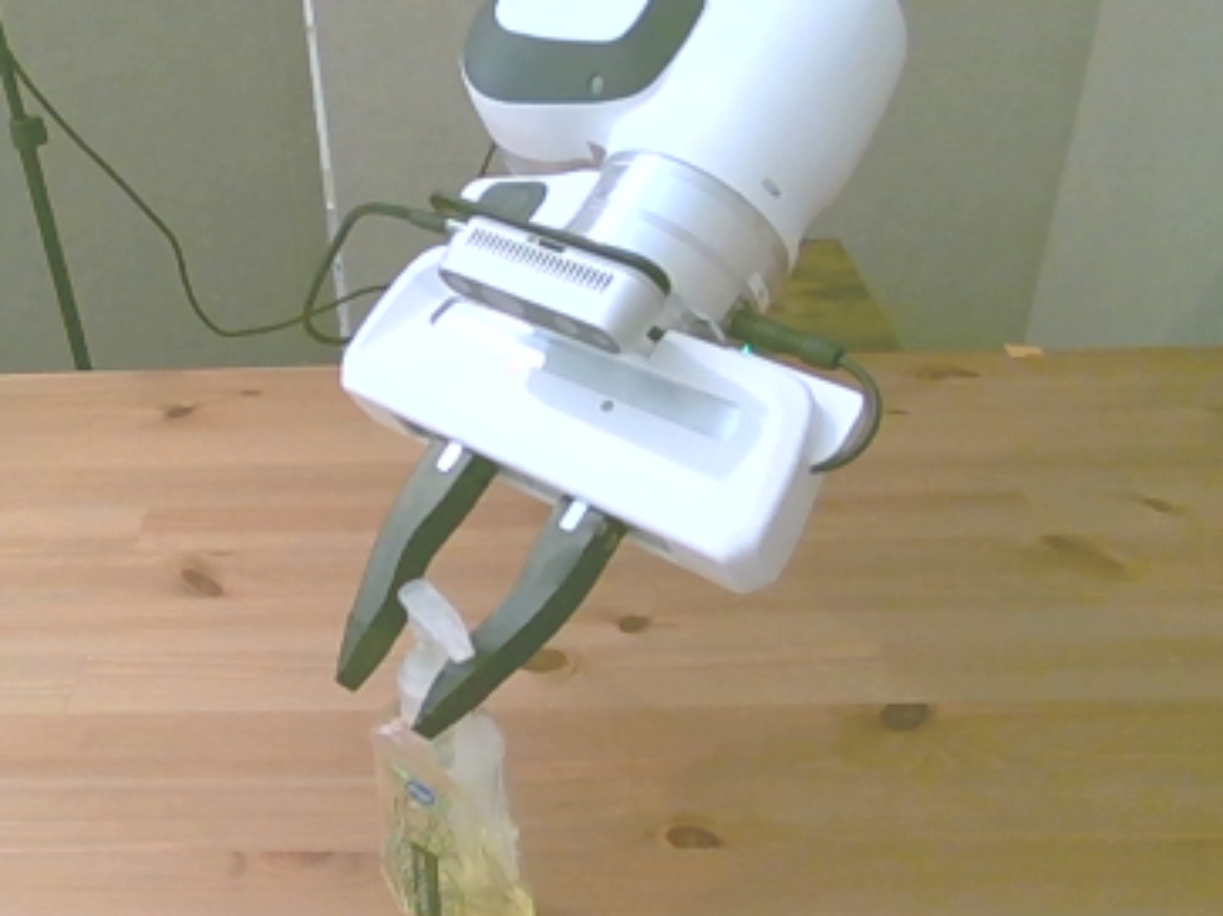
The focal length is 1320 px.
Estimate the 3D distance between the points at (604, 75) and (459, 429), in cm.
14.8
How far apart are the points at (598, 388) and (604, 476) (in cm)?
3.7
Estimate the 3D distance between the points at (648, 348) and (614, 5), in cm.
13.9
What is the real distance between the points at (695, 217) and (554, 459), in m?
0.103
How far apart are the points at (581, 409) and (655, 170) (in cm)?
9.3
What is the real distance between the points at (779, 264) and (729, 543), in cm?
12.3
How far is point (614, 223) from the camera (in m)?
0.488
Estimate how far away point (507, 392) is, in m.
0.505
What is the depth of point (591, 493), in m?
0.473
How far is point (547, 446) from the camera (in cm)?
48.7
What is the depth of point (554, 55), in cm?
51.9
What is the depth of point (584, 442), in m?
0.481
